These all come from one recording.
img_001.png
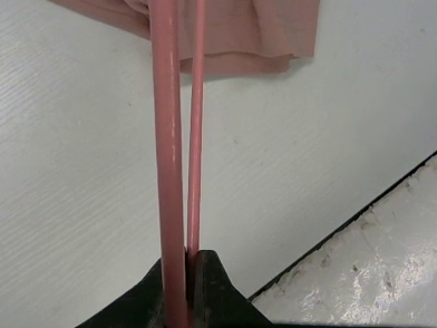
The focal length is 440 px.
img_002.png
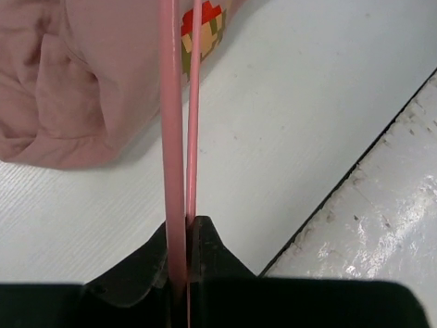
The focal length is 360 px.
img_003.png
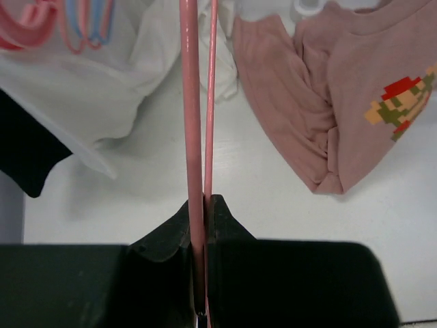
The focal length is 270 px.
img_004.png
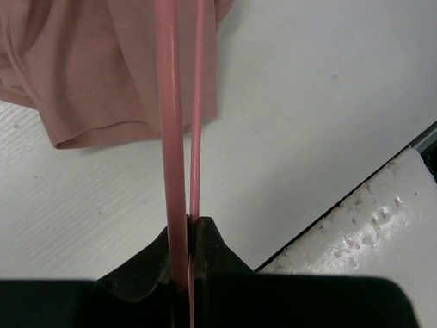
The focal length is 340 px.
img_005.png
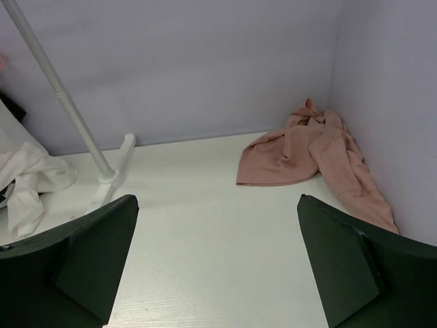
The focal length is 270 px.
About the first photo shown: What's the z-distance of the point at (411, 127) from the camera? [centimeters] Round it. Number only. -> 38
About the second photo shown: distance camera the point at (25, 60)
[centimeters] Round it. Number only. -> 30
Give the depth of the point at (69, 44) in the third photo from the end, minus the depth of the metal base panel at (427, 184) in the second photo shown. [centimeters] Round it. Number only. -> -14
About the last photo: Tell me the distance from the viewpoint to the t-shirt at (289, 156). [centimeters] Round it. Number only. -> 64
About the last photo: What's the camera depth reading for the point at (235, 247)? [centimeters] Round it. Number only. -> 51
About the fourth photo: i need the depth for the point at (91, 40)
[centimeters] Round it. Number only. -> 20
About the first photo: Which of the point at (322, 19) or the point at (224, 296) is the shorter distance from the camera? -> point at (224, 296)
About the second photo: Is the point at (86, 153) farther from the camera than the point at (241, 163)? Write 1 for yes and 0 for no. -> 0
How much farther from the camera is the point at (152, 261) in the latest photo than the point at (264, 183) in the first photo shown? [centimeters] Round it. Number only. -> 17
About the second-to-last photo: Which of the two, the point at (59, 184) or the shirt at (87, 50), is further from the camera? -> point at (59, 184)
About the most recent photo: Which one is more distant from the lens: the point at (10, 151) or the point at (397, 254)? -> point at (10, 151)
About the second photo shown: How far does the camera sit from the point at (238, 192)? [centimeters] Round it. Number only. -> 35
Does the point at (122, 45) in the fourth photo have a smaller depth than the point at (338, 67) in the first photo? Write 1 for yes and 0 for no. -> 1
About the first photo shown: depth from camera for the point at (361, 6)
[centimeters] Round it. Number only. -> 37
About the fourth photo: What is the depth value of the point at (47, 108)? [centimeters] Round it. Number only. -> 20
